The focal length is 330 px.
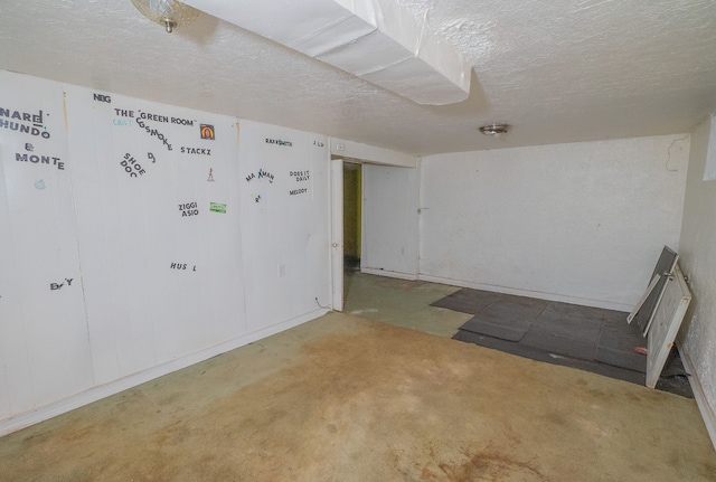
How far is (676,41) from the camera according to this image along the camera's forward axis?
1.48 metres

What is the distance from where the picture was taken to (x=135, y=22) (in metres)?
1.33

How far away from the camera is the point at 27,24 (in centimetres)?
132

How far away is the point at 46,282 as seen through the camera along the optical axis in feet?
6.73

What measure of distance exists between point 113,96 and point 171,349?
1.90 meters

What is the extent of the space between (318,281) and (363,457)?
2.29 metres

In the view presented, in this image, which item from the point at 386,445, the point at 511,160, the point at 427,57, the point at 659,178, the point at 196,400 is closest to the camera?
the point at 427,57

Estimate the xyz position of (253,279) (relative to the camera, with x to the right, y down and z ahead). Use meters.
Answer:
(-1.00, 0.37, 3.18)

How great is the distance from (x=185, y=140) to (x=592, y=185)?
4.51m

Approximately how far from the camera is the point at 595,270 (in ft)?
13.6

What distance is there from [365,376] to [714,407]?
2158mm

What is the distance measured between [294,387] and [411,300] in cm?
248

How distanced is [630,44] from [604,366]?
2395mm

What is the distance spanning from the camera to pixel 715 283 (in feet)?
7.30

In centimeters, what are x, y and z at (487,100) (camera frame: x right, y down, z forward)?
(93, -101, 238)

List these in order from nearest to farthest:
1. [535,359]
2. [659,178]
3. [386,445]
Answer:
[386,445], [535,359], [659,178]

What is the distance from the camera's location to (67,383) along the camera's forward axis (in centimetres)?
215

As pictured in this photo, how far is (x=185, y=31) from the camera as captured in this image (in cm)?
141

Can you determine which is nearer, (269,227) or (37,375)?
(37,375)

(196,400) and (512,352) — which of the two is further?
(512,352)

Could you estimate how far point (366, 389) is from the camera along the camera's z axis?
236 centimetres

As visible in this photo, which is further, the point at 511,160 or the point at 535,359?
the point at 511,160

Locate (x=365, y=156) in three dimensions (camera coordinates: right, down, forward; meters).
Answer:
(0.10, -1.11, 4.34)
